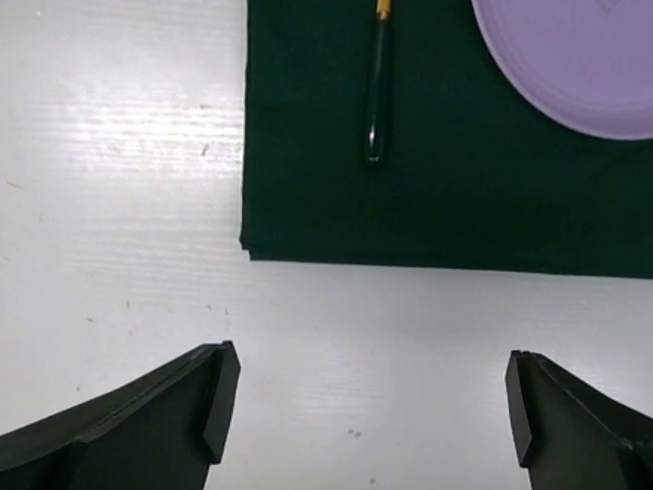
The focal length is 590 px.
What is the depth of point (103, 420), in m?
0.094
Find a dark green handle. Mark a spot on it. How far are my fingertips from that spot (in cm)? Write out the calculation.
Where the fingertips would meet: pixel (368, 361), depth ≈ 14.9 cm
Dark green handle: pixel (380, 69), depth ≈ 34.2 cm
Ahead = object depth − fingertip depth = 34.2 − 14.9 = 19.3 cm
Right of the fingertips ≈ -0.1 cm
Down from the fingertips ≈ -15.0 cm
Straight-line distance = √(ahead² + right² + down²) = √(19.3² + (-0.1)² + (-15.0)²) = 24.4 cm
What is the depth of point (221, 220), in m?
0.366
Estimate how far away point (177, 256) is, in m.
0.370
